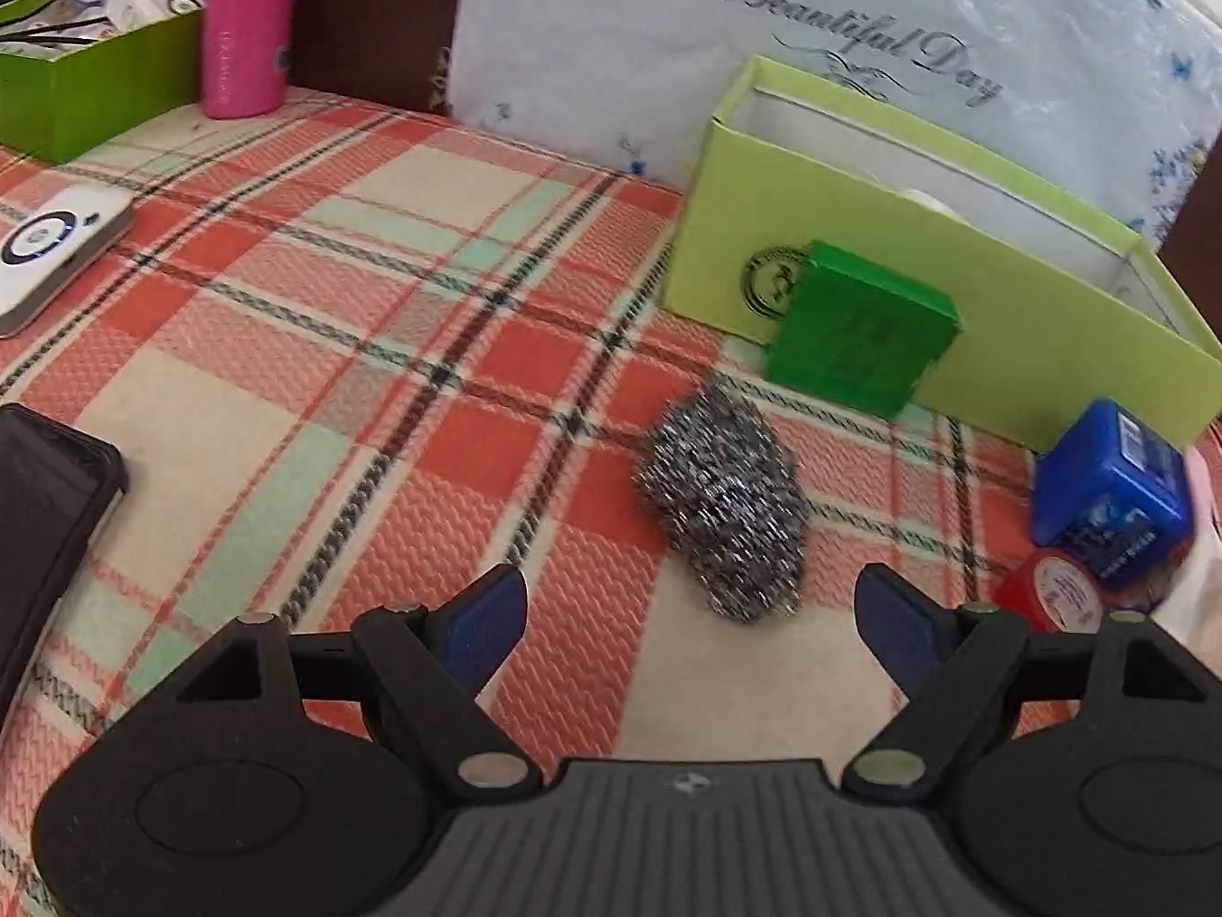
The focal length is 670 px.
> Tell me the distance between the camera and the small green box at (857, 335). Use metres. No need to be exact.
0.25
> Order the steel wool scourer and the floral bag by distance to the camera: which is closest?
steel wool scourer
> What would you say the width of the steel wool scourer is (metres)? No need to be exact.
0.04
> ok so the blue box at (1109, 495) and the lime open box at (997, 333), which one is further away from the camera in this shot
lime open box
> Depth estimate for the red round tin, please. Use metres. No need to be exact.
0.21
> Q: distance between the lime open box at (997, 333) and the steel wool scourer at (725, 512) (metres)? No need to be exact.
0.15
> From the image, estimate how long the steel wool scourer really is. Use metres. No need to be exact.
0.07
